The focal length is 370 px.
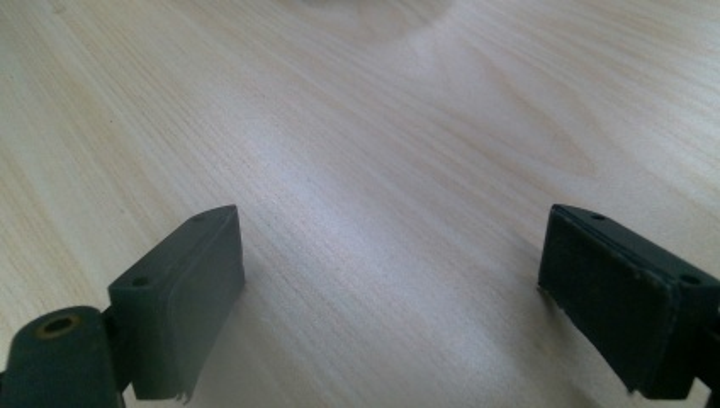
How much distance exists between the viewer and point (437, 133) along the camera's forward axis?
0.127m

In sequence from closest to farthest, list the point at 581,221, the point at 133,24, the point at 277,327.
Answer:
1. the point at 581,221
2. the point at 277,327
3. the point at 133,24

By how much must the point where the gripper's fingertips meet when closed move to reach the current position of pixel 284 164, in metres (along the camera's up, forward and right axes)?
(0.020, 0.009, -0.033)

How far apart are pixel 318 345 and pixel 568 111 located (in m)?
0.116

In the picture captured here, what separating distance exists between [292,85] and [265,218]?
2.16 inches

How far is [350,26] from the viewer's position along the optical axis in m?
0.153

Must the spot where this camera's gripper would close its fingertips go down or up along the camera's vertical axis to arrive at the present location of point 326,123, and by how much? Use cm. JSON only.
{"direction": "up", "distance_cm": 3.5}

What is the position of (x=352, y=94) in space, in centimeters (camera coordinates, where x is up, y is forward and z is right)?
(4.0, 13.5, -0.3)

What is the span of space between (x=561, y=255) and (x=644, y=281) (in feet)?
0.070

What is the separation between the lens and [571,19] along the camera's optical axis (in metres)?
0.155

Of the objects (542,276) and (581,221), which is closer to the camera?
(581,221)

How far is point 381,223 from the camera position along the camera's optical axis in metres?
0.111

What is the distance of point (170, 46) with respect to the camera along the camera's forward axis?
0.489ft

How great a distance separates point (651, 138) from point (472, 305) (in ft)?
0.293

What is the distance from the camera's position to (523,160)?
0.121 m

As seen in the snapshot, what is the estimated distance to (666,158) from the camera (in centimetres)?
12.2

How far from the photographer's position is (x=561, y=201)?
115 mm

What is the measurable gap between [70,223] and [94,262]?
1.7cm

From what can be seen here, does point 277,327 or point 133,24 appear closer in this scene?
point 277,327

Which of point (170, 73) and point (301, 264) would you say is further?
point (170, 73)

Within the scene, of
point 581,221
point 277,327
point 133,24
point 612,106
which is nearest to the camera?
point 581,221

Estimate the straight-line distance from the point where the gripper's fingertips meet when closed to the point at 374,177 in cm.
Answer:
1.7

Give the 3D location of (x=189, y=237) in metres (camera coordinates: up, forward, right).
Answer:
(-0.007, 0.073, -0.034)

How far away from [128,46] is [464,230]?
15.0 cm

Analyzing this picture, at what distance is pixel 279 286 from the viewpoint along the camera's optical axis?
0.336ft

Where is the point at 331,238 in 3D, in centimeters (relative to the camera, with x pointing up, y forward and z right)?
(-1.0, 10.9, -0.8)

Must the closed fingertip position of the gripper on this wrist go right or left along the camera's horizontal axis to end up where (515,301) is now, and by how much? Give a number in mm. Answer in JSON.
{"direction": "right", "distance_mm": 34}
